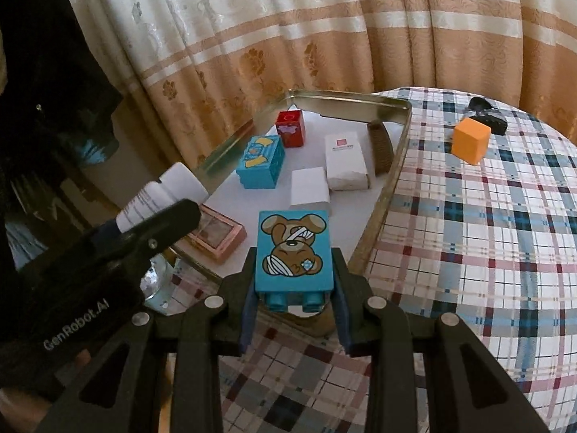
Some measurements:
What's the distance from my viewpoint to the metal tray located at (347,106), in centimetres?
33.9 centimeters
What's the distance from my viewpoint to the small blue box located at (293,274), in centimetres?
9.5 centimeters
What's the distance from my viewpoint to the orange block located at (470,139), in centimetres?
22.4 centimeters
